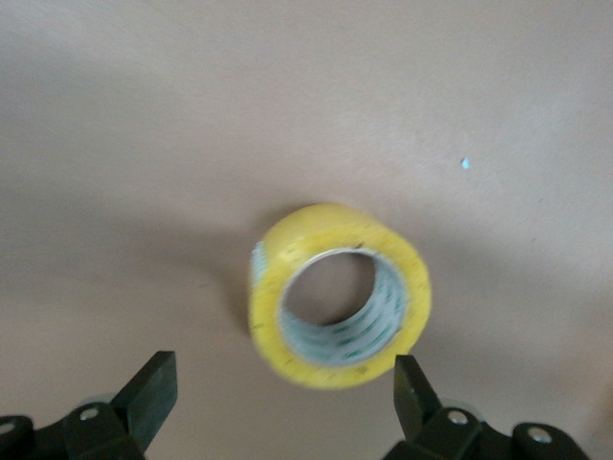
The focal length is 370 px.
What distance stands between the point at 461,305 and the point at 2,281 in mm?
311

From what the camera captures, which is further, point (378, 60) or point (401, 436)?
point (401, 436)

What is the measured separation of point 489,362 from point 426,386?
226 millimetres

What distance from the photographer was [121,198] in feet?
0.726

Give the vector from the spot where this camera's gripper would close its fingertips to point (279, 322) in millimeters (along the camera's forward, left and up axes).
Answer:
(47, 7, 12)

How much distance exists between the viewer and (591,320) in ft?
1.040

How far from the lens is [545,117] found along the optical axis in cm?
25.3

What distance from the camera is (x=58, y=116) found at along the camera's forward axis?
0.203 metres

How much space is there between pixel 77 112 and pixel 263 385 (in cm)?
21.6

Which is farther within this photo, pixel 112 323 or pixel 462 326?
pixel 462 326

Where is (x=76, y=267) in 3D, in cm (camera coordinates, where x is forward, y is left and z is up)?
(22.8, 14.5, -2.1)

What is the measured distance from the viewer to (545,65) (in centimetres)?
24.2

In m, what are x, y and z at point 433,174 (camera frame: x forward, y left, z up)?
(0.251, -0.084, 0.040)

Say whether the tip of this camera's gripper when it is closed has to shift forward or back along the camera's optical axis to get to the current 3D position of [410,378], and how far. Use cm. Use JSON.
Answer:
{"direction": "back", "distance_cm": 3.6}

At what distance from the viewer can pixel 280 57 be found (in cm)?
21.4

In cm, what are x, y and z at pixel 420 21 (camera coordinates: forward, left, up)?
(22.1, -6.6, 12.7)

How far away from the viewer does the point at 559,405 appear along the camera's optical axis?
340 mm

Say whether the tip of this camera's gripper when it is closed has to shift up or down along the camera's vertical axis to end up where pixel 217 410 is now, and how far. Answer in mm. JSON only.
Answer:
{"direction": "down", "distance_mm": 70}

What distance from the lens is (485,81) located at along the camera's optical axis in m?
0.238

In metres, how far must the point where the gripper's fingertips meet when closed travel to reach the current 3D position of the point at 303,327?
0.096

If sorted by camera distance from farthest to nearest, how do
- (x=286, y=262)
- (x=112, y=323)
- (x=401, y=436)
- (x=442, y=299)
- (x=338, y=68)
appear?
1. (x=401, y=436)
2. (x=442, y=299)
3. (x=112, y=323)
4. (x=338, y=68)
5. (x=286, y=262)

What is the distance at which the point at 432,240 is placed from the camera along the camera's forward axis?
0.872 ft

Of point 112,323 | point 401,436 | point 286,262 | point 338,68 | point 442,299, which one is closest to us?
point 286,262

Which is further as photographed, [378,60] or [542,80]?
[542,80]

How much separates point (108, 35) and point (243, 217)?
12.2 cm

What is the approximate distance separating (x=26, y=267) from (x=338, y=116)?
8.32 inches

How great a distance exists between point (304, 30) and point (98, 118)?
0.416ft
